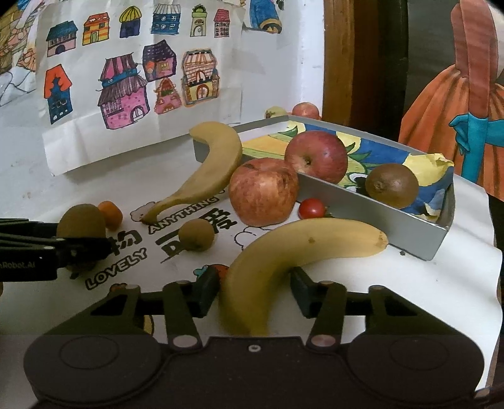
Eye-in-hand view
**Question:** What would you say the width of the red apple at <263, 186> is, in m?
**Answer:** 0.060 m

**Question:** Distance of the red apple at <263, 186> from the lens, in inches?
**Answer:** 7.3 in

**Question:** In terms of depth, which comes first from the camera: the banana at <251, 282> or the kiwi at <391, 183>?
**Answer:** the banana

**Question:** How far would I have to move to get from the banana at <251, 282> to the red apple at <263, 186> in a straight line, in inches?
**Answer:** 3.4 in

